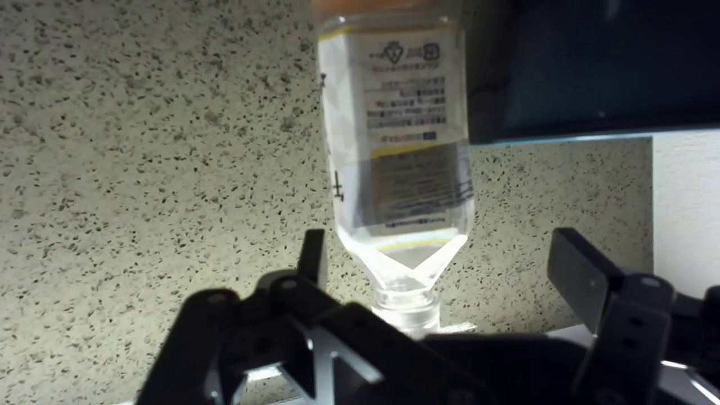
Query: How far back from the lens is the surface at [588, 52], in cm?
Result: 12.8
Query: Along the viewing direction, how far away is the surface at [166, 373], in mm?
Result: 83
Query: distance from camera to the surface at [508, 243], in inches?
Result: 14.3
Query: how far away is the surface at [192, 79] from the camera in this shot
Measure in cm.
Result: 27.3
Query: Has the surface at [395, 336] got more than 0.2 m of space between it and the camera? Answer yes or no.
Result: no
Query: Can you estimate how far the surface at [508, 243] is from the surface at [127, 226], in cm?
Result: 29.6
